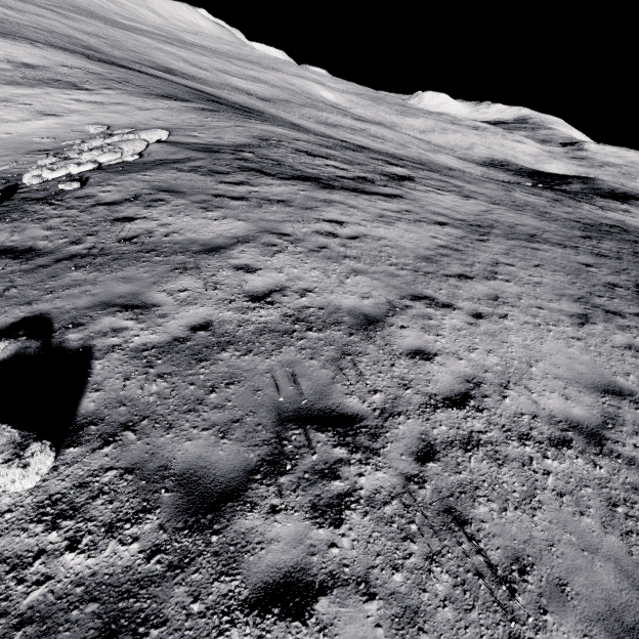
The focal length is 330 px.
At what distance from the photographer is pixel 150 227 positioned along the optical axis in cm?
858

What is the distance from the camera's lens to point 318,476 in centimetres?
387

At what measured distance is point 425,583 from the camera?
3.22 meters

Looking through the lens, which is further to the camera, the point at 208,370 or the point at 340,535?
the point at 208,370

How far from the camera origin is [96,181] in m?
10.6

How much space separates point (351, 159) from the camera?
1887cm

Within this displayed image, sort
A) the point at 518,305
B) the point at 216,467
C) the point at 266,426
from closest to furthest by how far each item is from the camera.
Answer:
the point at 216,467, the point at 266,426, the point at 518,305

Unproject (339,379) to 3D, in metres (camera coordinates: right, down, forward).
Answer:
(0.31, 0.94, 5.11)

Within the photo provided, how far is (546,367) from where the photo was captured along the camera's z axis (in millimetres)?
6372

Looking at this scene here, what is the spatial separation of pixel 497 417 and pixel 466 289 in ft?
13.3

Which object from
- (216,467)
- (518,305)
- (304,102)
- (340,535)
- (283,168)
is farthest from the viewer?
(304,102)

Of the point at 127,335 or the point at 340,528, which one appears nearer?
the point at 340,528

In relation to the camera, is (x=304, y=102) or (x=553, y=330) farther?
(x=304, y=102)

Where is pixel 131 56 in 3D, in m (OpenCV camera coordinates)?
(-31.59, -44.17, 55.58)

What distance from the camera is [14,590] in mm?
2917

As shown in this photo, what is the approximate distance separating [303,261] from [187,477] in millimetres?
5357

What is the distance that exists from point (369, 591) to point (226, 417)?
2476 mm

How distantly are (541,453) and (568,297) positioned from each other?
6500 millimetres

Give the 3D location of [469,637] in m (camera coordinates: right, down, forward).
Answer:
(1.36, 2.88, 2.94)

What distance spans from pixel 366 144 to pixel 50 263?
6160 cm

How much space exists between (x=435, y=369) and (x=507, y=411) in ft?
4.13

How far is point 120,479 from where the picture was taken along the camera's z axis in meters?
3.59

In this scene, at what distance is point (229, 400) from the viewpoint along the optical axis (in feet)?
15.0
